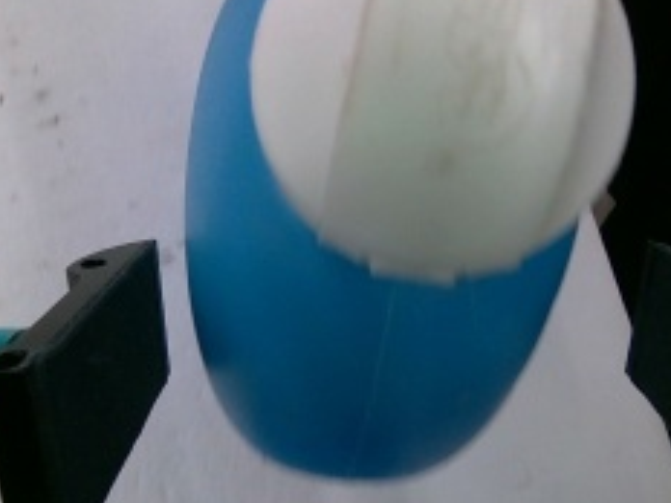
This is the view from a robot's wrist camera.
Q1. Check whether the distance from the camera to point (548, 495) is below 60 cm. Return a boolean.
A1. True

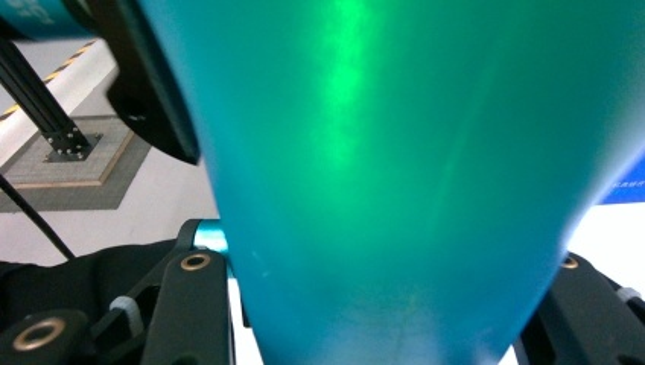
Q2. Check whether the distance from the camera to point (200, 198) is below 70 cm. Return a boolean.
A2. False

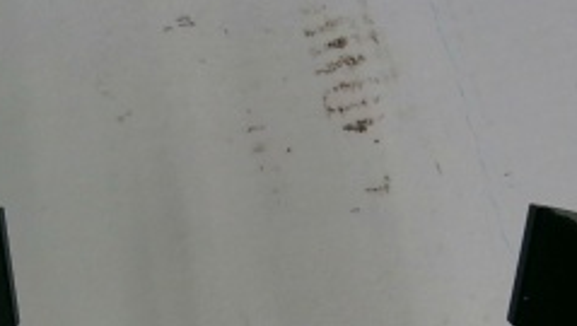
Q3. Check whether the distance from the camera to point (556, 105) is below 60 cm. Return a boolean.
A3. True

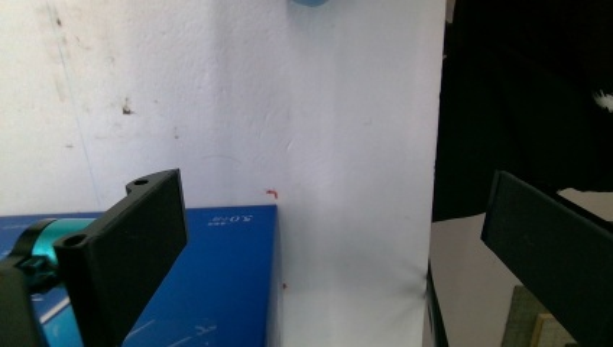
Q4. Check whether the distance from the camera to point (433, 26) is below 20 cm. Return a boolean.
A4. False

